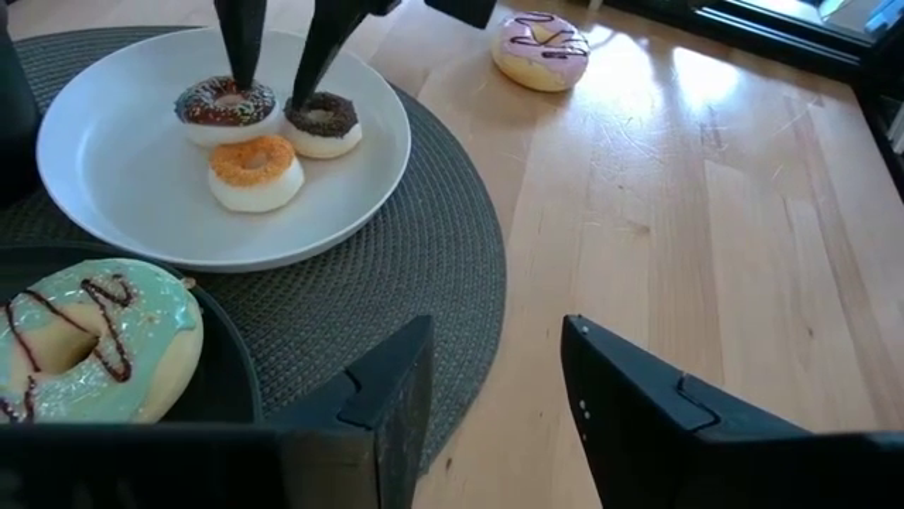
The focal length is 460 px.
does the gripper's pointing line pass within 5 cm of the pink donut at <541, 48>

no

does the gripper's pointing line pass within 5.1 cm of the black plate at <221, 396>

no

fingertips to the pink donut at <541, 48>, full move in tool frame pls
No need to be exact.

right by 6 cm, then up by 9 cm, then forward by 31 cm

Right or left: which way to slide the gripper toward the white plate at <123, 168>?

left

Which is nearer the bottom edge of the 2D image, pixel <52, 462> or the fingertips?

pixel <52, 462>

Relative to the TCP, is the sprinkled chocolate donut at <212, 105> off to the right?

no

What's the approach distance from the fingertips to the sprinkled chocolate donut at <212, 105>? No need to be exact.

about 18 cm

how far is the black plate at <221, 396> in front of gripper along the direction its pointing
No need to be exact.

about 6 cm

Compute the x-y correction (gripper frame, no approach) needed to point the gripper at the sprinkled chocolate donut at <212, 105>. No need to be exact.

left by 15 cm, then up by 5 cm

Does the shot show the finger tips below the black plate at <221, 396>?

no

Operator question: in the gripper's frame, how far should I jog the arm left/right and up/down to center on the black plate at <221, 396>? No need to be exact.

left by 11 cm, then down by 6 cm

